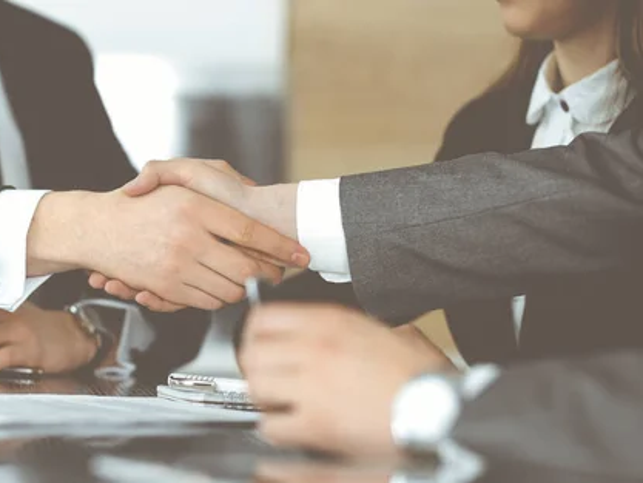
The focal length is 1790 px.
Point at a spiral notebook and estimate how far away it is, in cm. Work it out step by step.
Pixel: (207, 392)
Opposite edges: (159, 386), (259, 408)
Apparent size = sqrt((259 - 159)^2 + (408 - 386)^2) = 102 px
Real size: about 8.0 cm
Depth = focal length * real size / apparent size = 1790 * 8.0 / 102 = 140.4 cm
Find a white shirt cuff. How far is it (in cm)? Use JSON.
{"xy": [6, 250], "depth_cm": 164.2}
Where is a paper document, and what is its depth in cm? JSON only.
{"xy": [57, 414], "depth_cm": 120.5}
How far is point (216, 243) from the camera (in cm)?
162.8
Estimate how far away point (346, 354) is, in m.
1.09
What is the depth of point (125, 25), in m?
2.38
